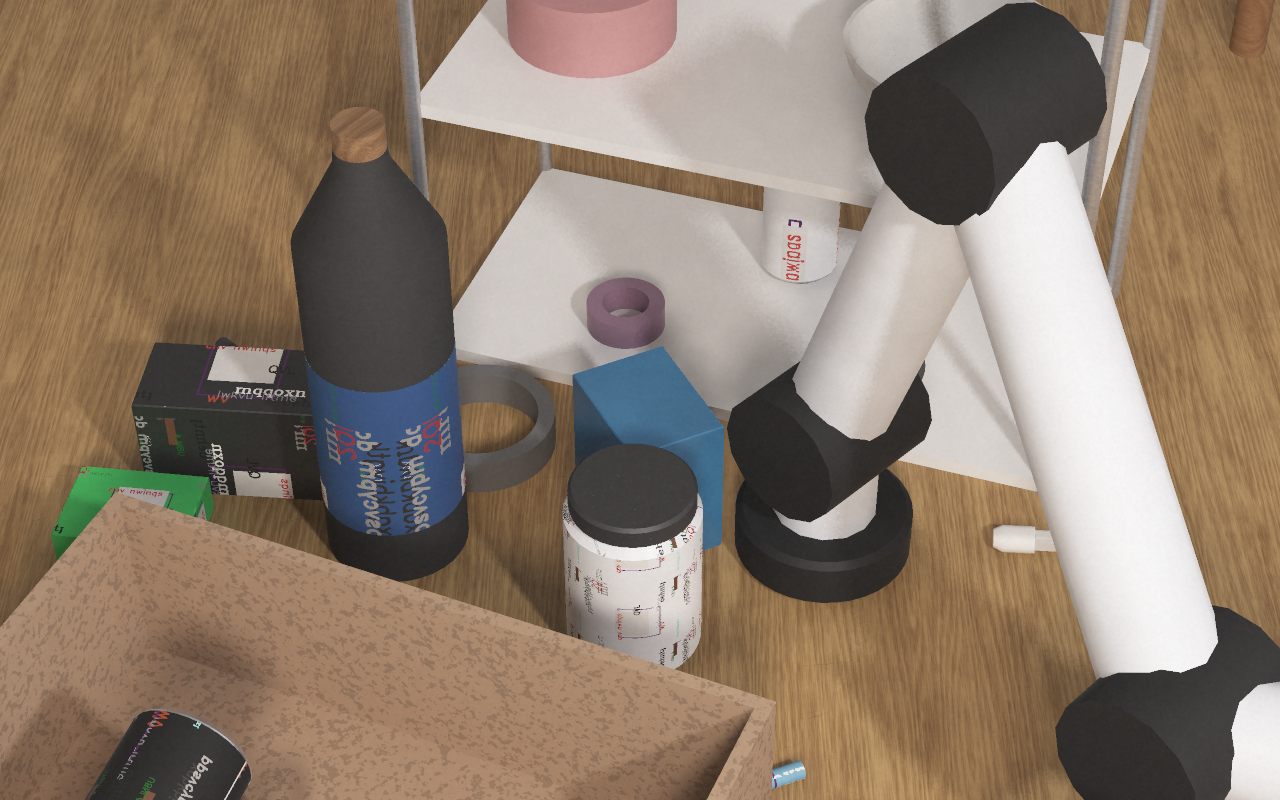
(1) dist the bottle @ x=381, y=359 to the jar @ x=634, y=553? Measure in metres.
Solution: ~0.18 m
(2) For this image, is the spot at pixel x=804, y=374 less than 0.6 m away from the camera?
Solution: no
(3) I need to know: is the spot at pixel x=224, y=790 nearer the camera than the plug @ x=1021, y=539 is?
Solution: yes
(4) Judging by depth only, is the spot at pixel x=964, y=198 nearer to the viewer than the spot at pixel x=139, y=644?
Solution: yes
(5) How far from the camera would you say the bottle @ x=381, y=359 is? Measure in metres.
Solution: ~1.36 m
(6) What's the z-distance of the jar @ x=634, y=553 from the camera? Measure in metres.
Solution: ~1.34 m
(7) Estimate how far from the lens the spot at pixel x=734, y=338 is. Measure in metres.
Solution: ~1.63 m
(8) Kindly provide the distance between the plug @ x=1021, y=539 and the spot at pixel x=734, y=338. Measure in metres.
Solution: ~0.26 m
